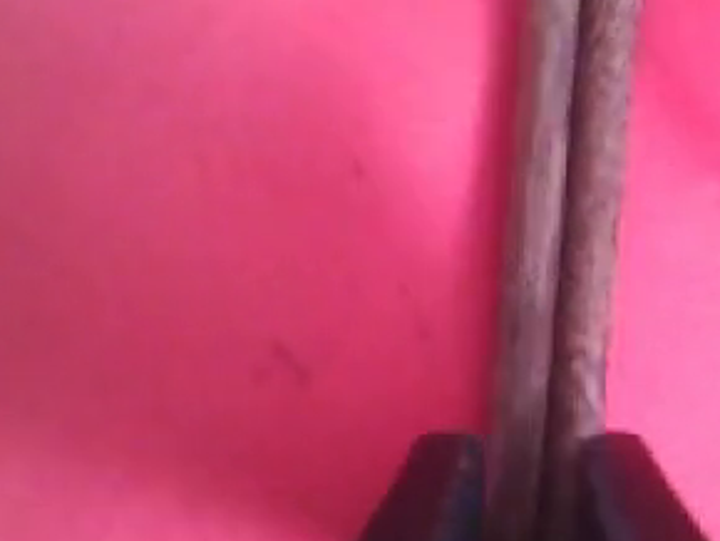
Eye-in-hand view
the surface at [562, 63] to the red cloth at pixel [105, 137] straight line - 2.0 inches
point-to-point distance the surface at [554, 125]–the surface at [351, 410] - 1.5 inches
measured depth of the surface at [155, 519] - 5.1 inches
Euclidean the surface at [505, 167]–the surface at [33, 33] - 2.1 inches
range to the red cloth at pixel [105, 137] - 5.3 inches
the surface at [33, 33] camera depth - 5.4 inches
